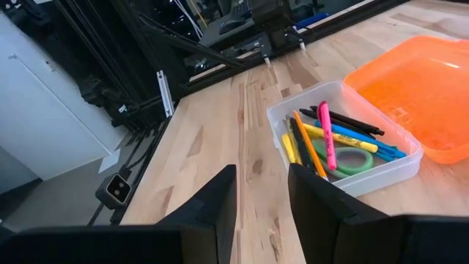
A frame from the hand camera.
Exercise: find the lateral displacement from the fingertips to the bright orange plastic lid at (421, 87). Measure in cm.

24.6 cm right

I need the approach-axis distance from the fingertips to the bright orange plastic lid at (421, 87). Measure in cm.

23.8 cm

